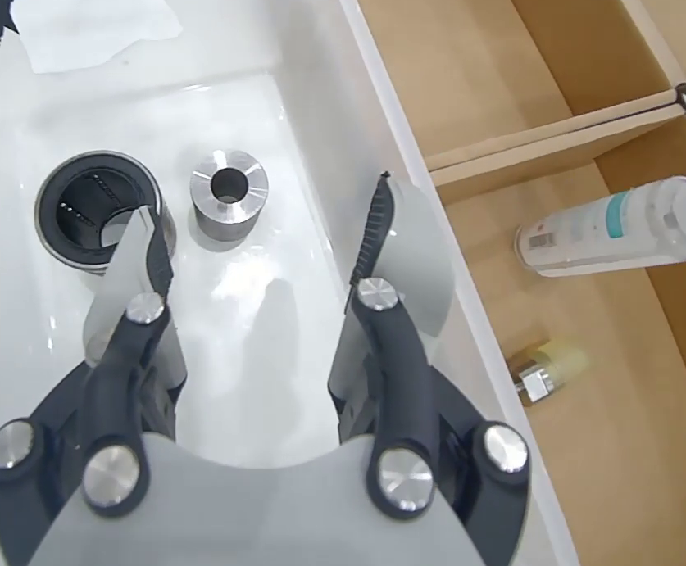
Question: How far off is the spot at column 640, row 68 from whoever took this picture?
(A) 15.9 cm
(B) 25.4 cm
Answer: (B) 25.4 cm

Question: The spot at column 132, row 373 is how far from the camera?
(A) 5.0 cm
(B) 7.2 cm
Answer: (B) 7.2 cm

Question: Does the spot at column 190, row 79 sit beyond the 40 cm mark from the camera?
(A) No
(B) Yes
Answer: (A) No

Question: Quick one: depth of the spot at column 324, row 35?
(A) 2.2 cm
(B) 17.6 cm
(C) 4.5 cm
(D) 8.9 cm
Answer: (B) 17.6 cm

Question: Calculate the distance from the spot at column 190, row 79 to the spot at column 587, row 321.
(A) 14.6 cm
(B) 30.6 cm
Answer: (B) 30.6 cm

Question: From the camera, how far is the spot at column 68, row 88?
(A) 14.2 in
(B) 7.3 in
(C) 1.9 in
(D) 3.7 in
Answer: (B) 7.3 in

